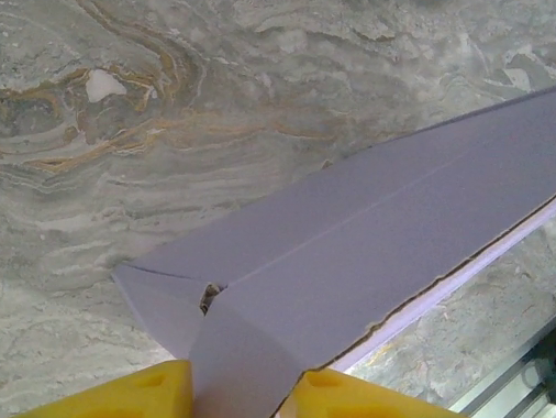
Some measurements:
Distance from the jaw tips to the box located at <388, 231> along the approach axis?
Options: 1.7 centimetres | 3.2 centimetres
3.2 centimetres
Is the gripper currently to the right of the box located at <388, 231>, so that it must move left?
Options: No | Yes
No
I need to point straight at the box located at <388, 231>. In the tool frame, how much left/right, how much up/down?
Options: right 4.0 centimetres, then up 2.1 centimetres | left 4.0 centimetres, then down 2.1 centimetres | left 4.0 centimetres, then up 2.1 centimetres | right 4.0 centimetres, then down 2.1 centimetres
right 4.0 centimetres, then up 2.1 centimetres
